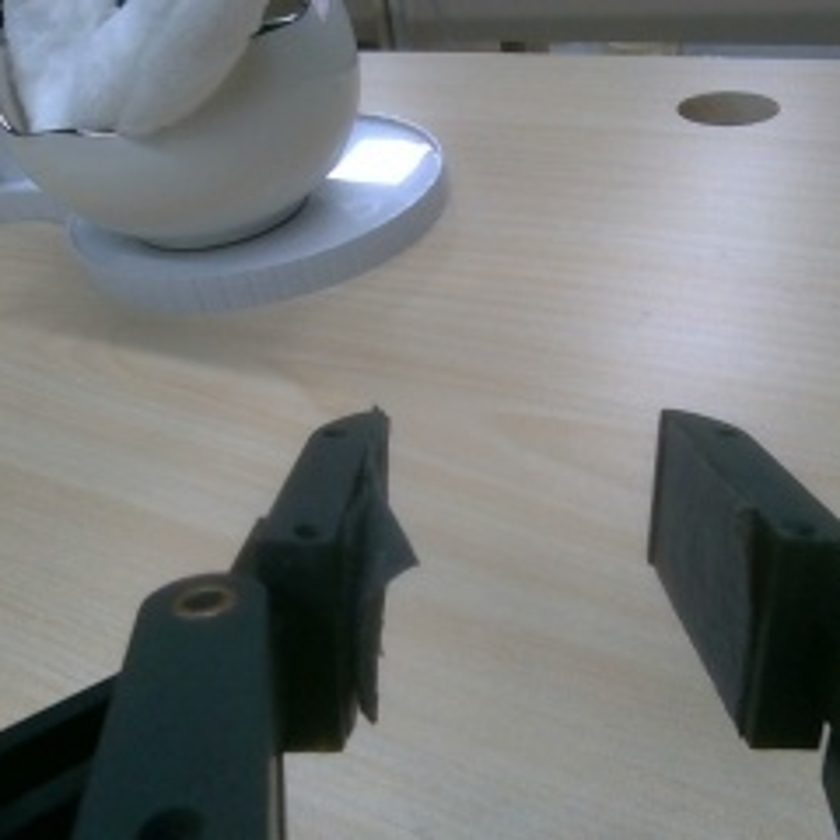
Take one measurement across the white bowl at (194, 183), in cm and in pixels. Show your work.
Real span: about 11.8 cm
Edges: (13, 148), (354, 116)
Span in the image = sqrt((354 - 13)^2 + (148 - 116)^2) = 342 px
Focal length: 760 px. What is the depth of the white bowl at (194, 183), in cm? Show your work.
Distance from the camera = focal length * real span / span in the image = 760 * 11.8 / 342 = 26.2 cm
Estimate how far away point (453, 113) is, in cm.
41.9
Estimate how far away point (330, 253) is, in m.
0.284
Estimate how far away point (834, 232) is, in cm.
27.8
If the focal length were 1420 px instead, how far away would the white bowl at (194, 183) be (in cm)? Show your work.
Distance from the camera = focal length * real span / span in the image = 1420 * 11.8 / 342 = 49.0 cm
